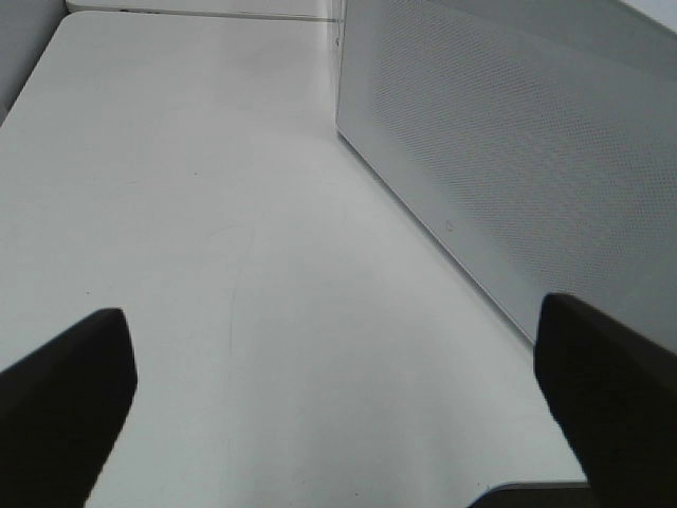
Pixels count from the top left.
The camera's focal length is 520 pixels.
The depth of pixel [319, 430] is 35.2cm.
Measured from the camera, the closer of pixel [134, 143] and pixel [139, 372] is pixel [139, 372].
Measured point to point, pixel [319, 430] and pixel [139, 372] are 13.4cm apart.
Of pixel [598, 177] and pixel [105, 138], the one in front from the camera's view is pixel [598, 177].
